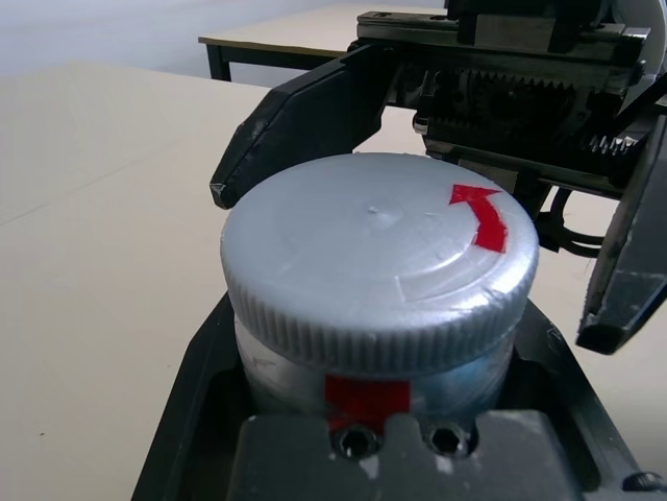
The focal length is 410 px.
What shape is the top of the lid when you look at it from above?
Round, like a disc
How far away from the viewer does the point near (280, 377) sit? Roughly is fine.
~7 cm
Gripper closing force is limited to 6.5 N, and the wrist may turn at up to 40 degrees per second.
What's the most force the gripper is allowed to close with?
The gripper's closing force is limited to 6.5 N.
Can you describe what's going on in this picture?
A silver container with a ridged lid sits in a black holder, with dark gripper fingers and exposed machinery around it. The lid has a curved red arrow on it, and there is a red patch on the container's side. Pale tabletops fill much of the background.
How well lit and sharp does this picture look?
The light is soft and fairly even, and the picture is a little soft and grainy.
